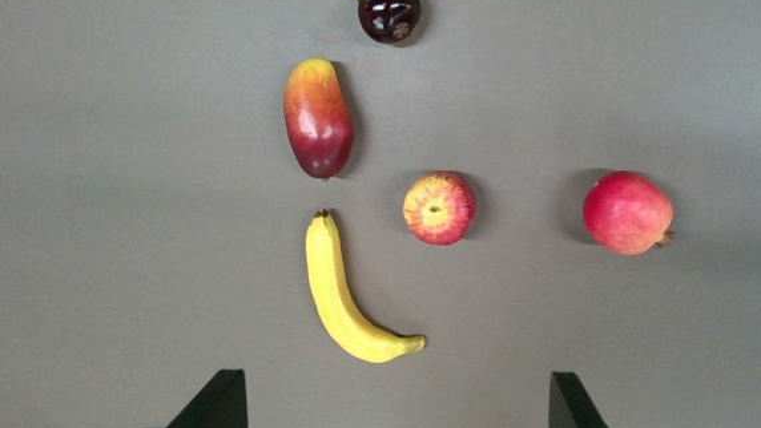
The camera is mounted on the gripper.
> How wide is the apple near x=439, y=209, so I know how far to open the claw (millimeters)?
70 mm
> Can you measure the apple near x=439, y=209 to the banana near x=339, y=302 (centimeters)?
17 cm
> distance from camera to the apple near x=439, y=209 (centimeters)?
50 cm
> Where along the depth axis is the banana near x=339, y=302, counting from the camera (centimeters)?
57 cm
